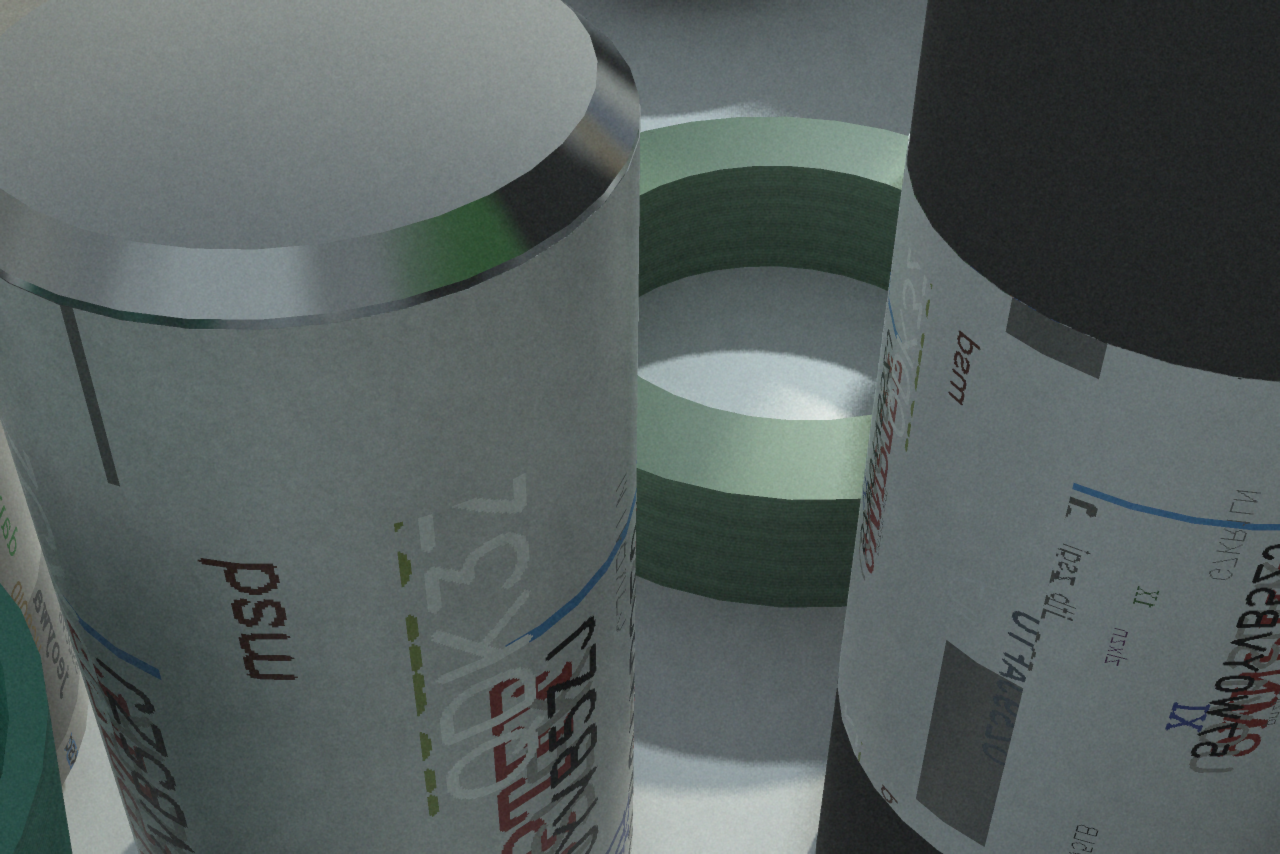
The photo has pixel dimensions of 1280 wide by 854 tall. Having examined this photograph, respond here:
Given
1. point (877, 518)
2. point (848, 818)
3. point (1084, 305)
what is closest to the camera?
point (1084, 305)

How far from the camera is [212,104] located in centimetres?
15.1

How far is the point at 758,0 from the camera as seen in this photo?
1.412 ft

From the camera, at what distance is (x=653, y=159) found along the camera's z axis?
12.89 inches

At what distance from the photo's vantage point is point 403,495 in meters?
0.149

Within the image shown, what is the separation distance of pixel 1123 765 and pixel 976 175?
64 millimetres

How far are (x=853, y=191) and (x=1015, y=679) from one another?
176 mm

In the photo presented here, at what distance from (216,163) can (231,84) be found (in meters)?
0.014

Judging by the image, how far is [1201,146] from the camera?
0.123 m

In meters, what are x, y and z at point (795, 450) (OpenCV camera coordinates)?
(0.024, 0.004, 0.263)

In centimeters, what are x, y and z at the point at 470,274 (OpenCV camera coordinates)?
(-1.4, -1.3, 13.8)

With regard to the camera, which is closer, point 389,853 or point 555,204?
point 555,204

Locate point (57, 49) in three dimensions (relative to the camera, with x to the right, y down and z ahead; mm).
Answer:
(-55, -36, 158)

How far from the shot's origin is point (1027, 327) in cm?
14.2

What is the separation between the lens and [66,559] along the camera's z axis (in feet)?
0.540

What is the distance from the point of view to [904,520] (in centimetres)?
17.0

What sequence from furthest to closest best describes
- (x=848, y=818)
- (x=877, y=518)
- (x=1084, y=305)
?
(x=848, y=818), (x=877, y=518), (x=1084, y=305)

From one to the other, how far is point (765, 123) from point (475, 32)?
18.3 centimetres

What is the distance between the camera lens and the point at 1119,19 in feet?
0.403

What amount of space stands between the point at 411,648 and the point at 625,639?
0.038 metres

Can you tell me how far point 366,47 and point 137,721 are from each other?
0.243 feet

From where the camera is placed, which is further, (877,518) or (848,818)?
(848,818)
